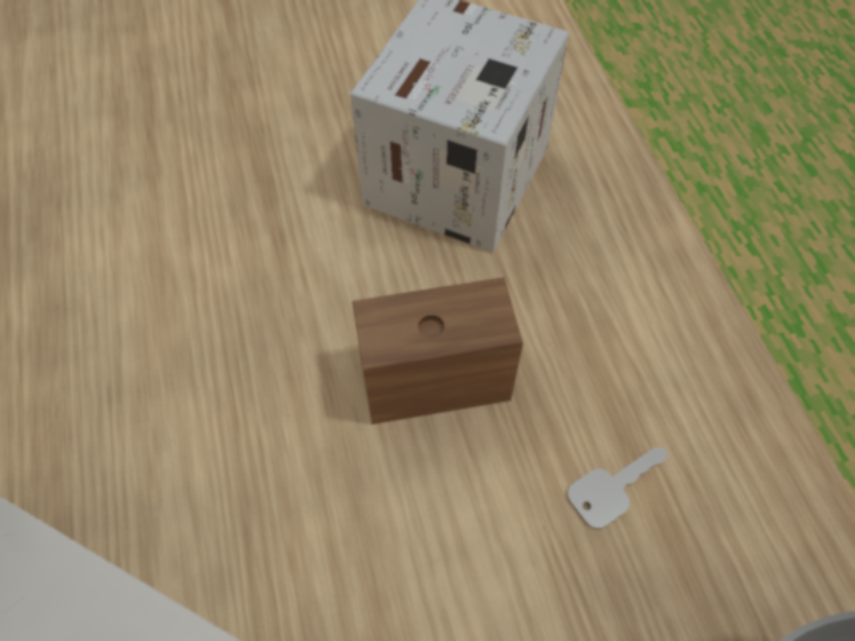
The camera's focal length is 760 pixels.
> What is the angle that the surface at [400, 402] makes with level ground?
90°
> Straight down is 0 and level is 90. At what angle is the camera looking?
31°
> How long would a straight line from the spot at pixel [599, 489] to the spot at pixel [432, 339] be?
101 mm
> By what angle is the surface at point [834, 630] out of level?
66°
